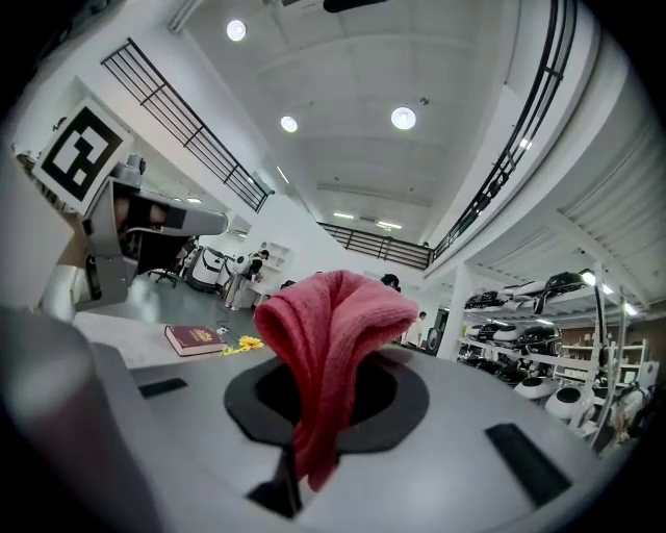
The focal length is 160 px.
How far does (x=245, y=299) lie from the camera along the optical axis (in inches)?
131.35

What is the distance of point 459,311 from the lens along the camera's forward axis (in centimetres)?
190.2

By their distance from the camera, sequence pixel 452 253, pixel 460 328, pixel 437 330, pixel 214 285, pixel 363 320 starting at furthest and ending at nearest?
1. pixel 214 285
2. pixel 452 253
3. pixel 460 328
4. pixel 437 330
5. pixel 363 320

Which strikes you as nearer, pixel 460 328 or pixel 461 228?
pixel 460 328

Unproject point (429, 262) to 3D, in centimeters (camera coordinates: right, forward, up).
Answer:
(301.5, 444.1, -9.3)

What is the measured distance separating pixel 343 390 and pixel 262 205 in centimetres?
492.6

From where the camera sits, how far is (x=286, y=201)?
410.6cm

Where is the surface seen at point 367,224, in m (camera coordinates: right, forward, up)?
(1.531, 6.670, 1.563)

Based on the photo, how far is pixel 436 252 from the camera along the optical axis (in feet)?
13.914

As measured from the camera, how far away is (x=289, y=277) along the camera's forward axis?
3.588 meters

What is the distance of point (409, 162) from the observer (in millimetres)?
3972

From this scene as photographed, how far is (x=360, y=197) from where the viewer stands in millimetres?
5974

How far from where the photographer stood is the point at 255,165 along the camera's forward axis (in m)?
4.191

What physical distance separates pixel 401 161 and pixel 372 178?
4.047 feet

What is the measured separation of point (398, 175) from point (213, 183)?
522.0cm

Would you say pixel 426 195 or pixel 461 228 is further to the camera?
pixel 426 195

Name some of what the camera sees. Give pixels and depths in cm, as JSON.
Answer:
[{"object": "cloth", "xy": [331, 312], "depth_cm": 9.0}]

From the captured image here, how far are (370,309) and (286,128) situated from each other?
17.362 feet
